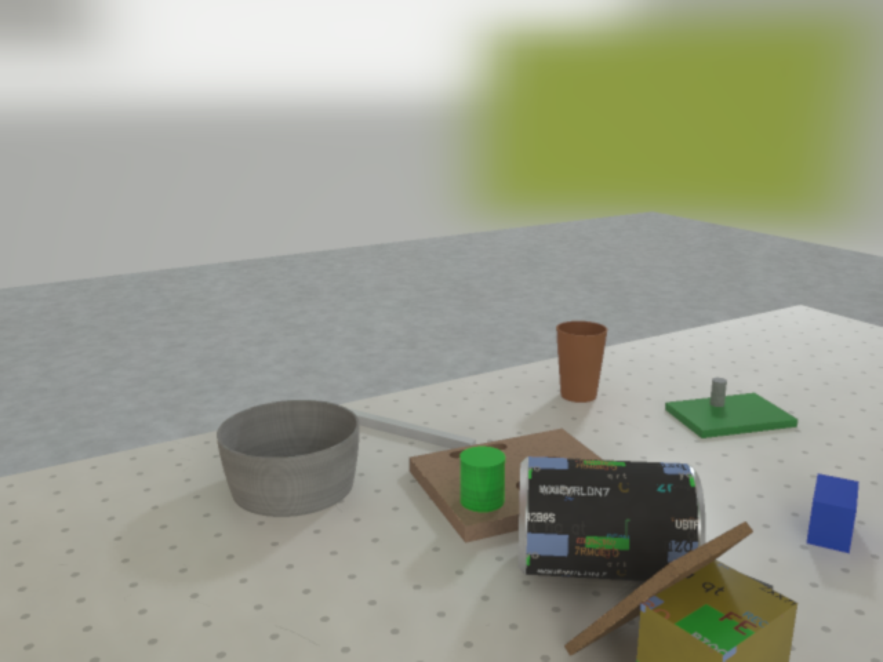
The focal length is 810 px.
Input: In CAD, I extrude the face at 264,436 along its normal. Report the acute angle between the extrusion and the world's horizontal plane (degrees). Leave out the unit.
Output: 8
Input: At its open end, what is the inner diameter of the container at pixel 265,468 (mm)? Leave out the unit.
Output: 104
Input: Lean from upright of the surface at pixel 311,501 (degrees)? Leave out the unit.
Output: 11
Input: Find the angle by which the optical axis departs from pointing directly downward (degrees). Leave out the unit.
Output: 72
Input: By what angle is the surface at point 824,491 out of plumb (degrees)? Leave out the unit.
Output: 90
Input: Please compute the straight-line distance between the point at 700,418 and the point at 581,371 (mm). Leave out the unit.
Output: 117
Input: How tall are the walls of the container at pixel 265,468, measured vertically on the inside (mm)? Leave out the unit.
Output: 46
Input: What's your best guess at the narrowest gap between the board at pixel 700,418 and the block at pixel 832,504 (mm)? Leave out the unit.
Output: 133
